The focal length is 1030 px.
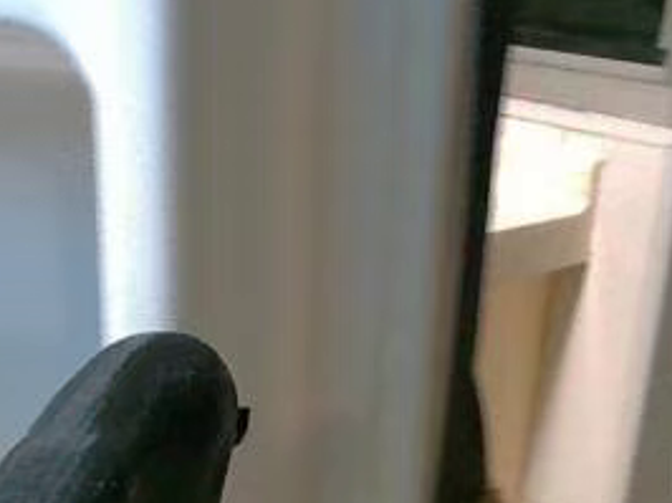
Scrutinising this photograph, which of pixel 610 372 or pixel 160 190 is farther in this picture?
pixel 610 372

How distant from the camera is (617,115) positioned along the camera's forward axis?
2.268 feet

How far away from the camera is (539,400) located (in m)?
0.72

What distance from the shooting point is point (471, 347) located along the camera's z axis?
23.1 cm

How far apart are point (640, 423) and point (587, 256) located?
12.0 cm

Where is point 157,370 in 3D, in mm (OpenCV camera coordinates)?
(-16, 11, 91)

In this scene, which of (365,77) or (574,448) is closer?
(365,77)

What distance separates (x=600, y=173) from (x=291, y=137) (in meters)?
0.54

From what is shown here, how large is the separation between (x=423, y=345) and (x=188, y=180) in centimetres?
7.6

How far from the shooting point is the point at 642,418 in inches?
26.93

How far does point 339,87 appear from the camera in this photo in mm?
180

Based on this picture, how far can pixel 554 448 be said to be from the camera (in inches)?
28.27

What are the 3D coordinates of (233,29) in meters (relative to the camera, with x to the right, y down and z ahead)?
(-0.015, -0.034, 0.159)

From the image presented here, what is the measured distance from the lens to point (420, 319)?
212 millimetres

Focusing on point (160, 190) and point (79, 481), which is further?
point (160, 190)

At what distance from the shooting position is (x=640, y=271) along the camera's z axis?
0.67m

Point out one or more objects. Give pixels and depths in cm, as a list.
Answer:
- fridge door (304, 231): 18.2 cm

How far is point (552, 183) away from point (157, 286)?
1.839 feet
